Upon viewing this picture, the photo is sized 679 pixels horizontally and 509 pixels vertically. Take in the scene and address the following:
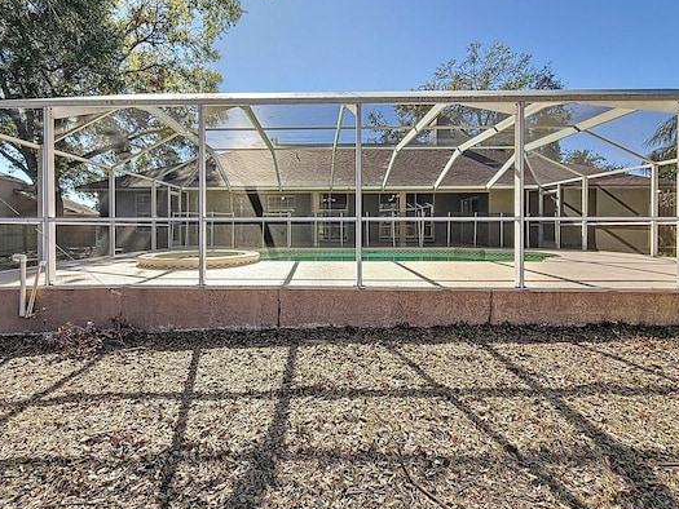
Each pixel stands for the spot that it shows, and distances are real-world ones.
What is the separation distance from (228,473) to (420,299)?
3.13 meters

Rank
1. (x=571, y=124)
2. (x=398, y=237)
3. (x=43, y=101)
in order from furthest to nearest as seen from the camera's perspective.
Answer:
(x=398, y=237) → (x=571, y=124) → (x=43, y=101)

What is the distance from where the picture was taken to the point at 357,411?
307 centimetres

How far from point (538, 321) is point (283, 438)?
11.9 ft

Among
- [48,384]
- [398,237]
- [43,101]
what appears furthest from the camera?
[398,237]

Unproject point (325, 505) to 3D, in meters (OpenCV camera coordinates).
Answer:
(-0.08, 1.29, 2.10)

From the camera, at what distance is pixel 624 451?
2648 millimetres

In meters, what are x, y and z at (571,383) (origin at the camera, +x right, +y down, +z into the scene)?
(2.01, 1.11, 3.64)

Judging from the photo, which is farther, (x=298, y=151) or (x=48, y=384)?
(x=298, y=151)

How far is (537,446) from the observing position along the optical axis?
2.68 metres

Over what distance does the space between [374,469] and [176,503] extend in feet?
3.65

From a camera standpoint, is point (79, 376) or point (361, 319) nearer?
point (79, 376)

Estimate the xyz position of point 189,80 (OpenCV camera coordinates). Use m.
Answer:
(-5.30, -6.14, 13.11)

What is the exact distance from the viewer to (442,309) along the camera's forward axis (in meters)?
4.92

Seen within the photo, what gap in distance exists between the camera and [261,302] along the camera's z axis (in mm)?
4778

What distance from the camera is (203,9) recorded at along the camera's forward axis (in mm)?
10794

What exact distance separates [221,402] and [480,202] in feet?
40.7

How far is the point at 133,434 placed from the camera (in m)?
2.68

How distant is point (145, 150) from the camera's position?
796 centimetres

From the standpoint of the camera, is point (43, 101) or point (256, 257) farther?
point (256, 257)

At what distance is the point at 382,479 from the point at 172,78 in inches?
560

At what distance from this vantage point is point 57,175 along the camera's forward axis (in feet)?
35.5

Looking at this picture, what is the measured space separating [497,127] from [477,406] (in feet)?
18.2
